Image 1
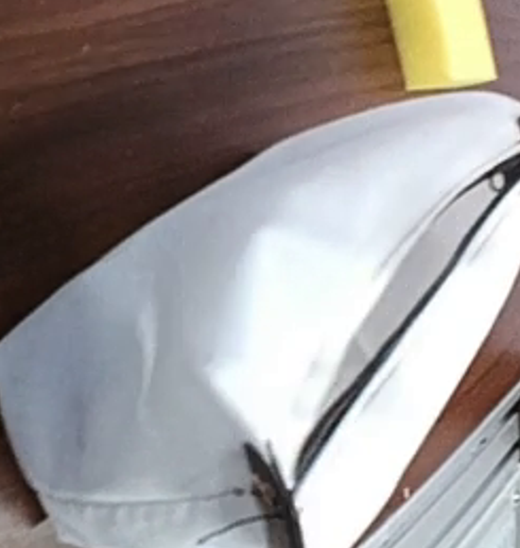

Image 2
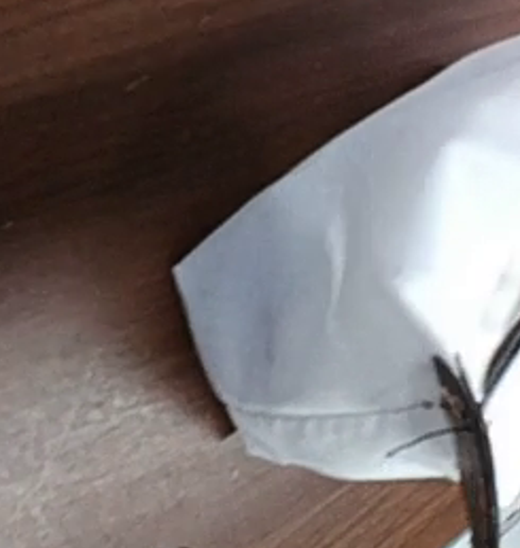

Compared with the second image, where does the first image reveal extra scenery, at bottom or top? Top
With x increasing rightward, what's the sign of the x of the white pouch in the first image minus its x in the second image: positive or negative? Negative
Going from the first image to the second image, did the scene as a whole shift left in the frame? No
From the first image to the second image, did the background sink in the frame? No
